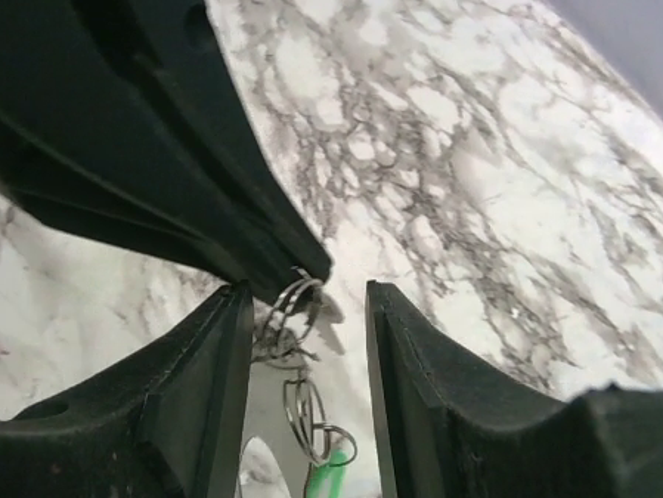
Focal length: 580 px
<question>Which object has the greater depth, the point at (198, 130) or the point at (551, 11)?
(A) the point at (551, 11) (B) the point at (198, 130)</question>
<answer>(A) the point at (551, 11)</answer>
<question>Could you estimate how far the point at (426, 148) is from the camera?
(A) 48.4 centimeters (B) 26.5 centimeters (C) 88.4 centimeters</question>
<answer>(A) 48.4 centimeters</answer>
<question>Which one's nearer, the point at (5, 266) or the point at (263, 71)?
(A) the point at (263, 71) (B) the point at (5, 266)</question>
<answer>(B) the point at (5, 266)</answer>
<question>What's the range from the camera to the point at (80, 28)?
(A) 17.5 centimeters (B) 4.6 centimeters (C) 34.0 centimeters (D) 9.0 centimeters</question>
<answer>(D) 9.0 centimeters</answer>
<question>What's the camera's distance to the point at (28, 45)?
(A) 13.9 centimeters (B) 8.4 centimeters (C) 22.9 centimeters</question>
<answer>(B) 8.4 centimeters</answer>
